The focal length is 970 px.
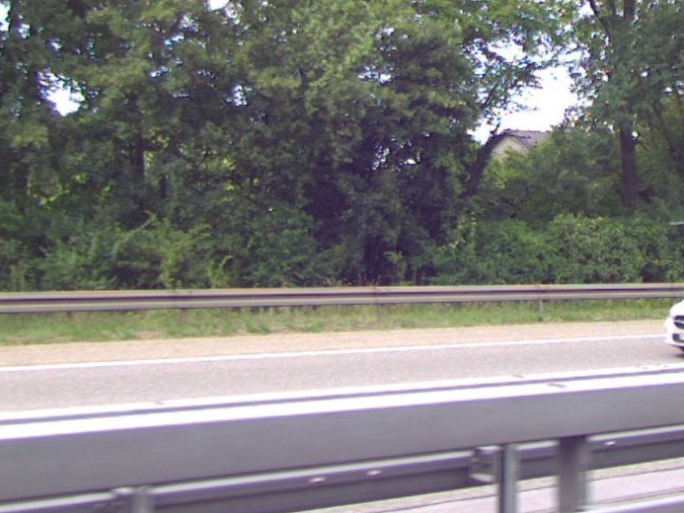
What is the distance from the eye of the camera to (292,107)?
67.1ft

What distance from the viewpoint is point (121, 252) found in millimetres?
19769

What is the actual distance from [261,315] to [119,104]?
18.3 feet

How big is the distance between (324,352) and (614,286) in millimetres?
10180

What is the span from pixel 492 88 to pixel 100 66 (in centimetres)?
1229

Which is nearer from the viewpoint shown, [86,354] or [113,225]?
[86,354]

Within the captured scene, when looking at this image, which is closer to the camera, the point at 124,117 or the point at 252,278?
the point at 124,117

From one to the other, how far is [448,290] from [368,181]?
3451mm

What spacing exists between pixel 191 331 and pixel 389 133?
24.2 feet

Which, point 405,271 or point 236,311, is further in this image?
point 405,271

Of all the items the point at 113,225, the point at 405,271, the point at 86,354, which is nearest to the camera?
the point at 86,354

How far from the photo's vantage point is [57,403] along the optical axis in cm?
979

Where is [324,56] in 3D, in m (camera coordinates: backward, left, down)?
(-19.46, 0.35, -3.87)

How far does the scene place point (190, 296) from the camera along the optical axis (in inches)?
669

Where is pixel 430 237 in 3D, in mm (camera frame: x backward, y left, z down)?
(-22512, -2082, -435)

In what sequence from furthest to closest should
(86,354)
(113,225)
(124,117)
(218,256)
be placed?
(113,225), (124,117), (218,256), (86,354)

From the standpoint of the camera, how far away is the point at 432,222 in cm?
2392

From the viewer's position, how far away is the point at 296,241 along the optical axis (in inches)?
826

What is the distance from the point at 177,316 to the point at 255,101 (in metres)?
5.00

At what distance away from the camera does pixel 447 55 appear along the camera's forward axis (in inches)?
851

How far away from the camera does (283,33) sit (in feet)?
67.6

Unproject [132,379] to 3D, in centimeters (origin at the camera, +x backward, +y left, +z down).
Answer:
(-1135, 241, 136)

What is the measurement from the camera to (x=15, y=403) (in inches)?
386
